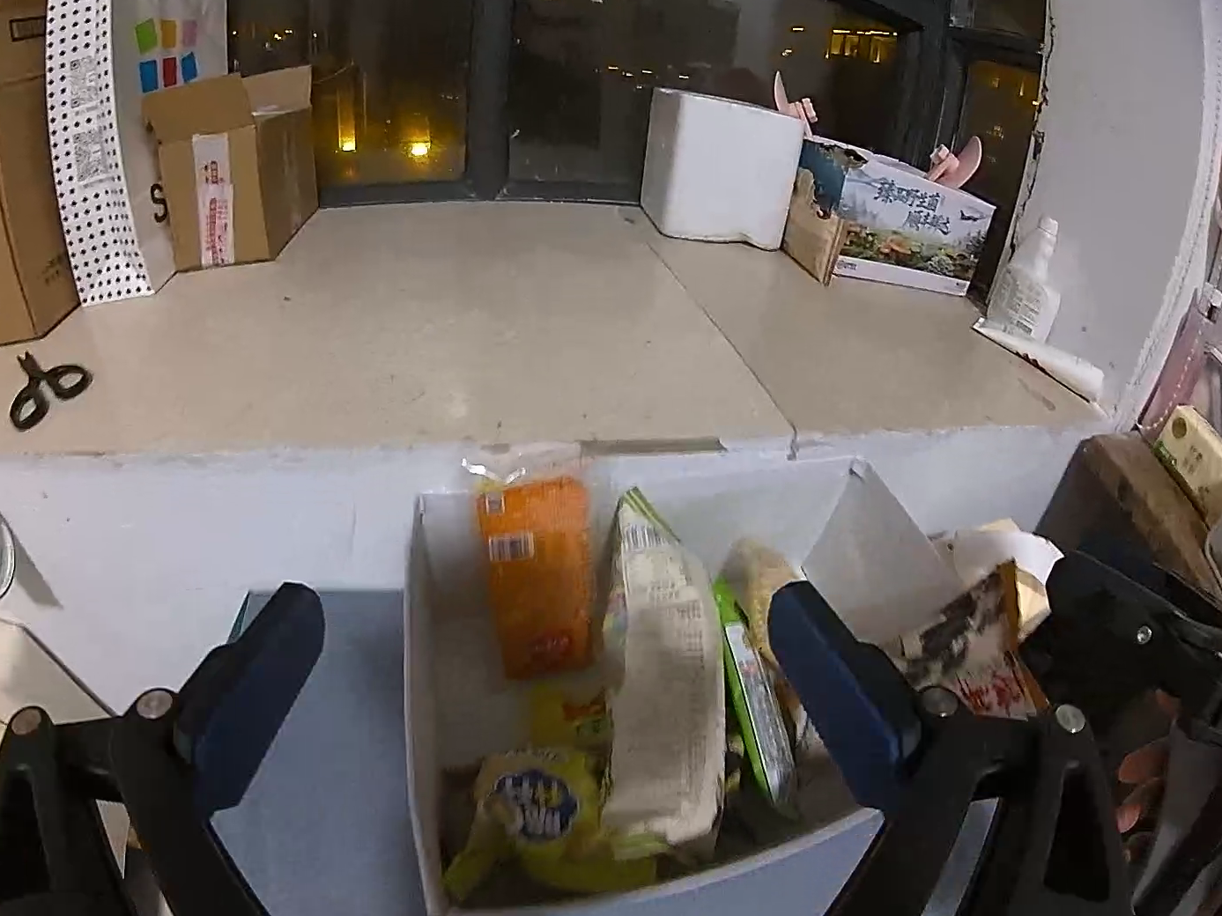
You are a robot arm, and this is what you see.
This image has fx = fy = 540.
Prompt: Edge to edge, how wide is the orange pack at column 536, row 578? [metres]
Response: 0.056

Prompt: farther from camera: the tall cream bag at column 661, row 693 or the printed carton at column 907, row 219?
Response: printed carton

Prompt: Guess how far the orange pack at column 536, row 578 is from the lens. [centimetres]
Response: 27.7

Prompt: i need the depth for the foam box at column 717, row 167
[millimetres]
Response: 558

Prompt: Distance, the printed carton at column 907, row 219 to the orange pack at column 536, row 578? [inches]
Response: 24.8

